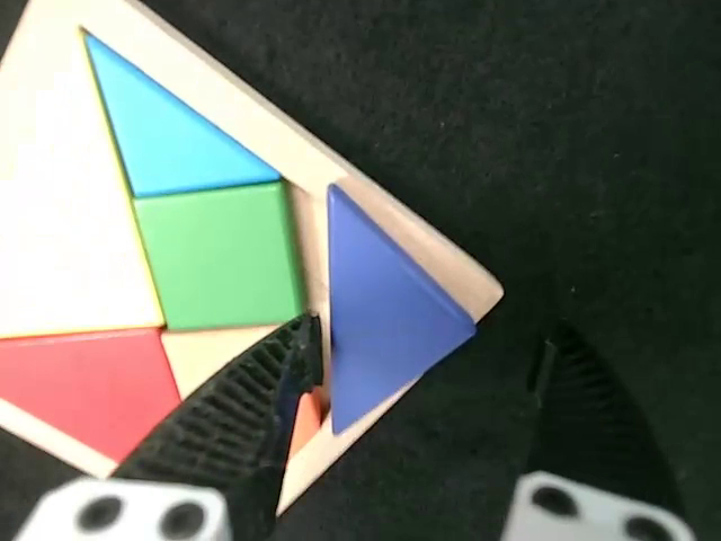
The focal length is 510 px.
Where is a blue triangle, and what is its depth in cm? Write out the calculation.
Pixel: (174, 151)
Edges: (128, 179), (184, 103)
Size in the image = √((184 - 128)² + (179 - 103)²) = 94 px
Real size ≈ 2.3 cm
Distance = focal length · real size / size in the image = 510 · 2.3 / 94 = 12.5 cm
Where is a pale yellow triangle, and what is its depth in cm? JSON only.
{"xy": [198, 354], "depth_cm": 14.2}
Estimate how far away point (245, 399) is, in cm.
10.0
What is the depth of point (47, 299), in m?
0.138
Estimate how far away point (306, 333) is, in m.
0.121
